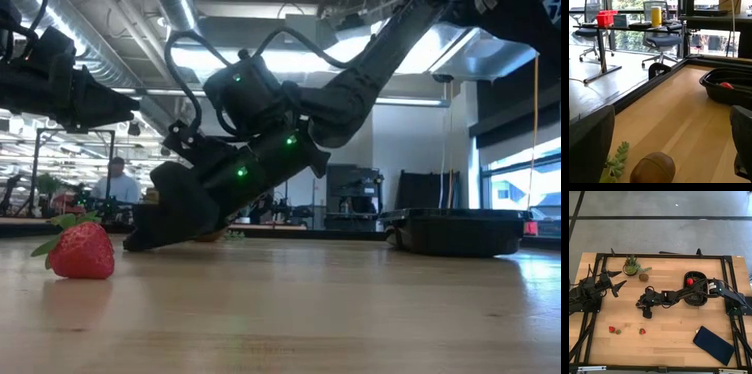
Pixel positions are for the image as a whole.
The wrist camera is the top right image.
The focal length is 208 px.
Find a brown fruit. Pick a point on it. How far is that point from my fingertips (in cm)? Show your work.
Where the fingertips would meet: at (673, 115), depth: about 11.0 cm
Brown fruit: at (653, 172), depth: about 25.8 cm
Ahead = object depth - fingertip depth = 25.8 - 11.0 = 14.8 cm
Right of the fingertips: about -1.2 cm
Down from the fingertips: about 9.8 cm
Distance = sqrt(ahead^2 + right^2 + down^2) = sqrt(14.8^2 + (-1.2)^2 + 9.8^2) = 17.8 cm
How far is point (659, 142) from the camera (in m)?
0.38
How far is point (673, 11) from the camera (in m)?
3.21
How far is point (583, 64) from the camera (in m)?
3.36
